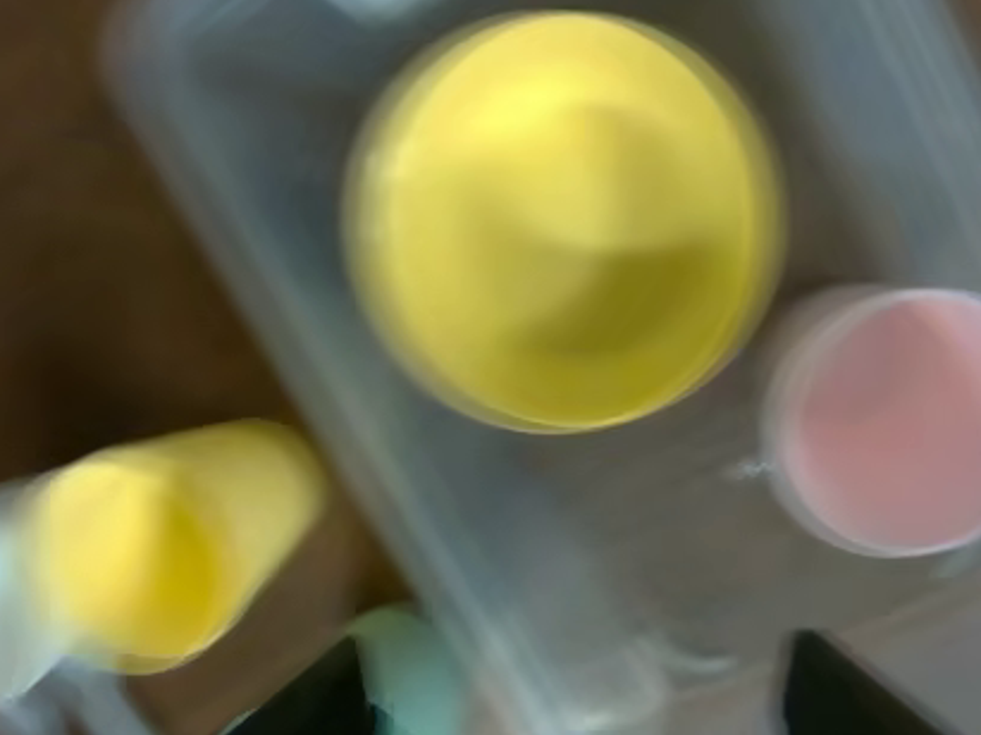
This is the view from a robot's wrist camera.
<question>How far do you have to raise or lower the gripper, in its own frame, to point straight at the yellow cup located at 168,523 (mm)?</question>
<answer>The TCP, moving up or down in the gripper frame to center on the yellow cup located at 168,523, needs to go 81 mm down.</answer>
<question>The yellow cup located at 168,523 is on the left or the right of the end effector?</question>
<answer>The lateral correction needed for the yellow cup located at 168,523 is to the left.</answer>
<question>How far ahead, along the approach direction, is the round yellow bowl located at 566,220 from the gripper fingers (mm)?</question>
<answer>The approach depth from the fingertips to the round yellow bowl located at 566,220 is about 201 mm.</answer>
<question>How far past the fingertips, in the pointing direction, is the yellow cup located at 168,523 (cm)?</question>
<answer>The approach-axis offset between the TCP and the yellow cup located at 168,523 is 14.4 cm.</answer>
